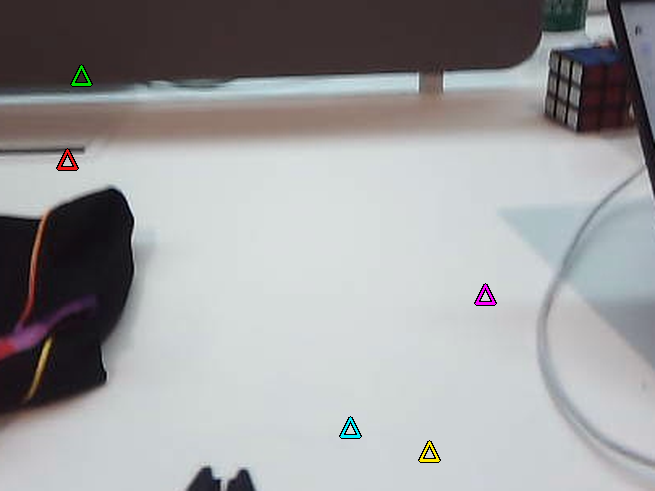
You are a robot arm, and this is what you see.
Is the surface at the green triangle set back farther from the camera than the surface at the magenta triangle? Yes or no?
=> yes
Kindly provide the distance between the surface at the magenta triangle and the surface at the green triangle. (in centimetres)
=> roughly 49.2 cm
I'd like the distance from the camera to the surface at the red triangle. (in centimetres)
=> roughly 61.7 cm
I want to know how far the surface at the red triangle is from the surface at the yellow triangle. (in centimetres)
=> roughly 42.7 cm
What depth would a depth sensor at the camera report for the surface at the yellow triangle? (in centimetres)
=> roughly 32.5 cm
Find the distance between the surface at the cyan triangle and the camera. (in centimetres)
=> roughly 33.9 cm
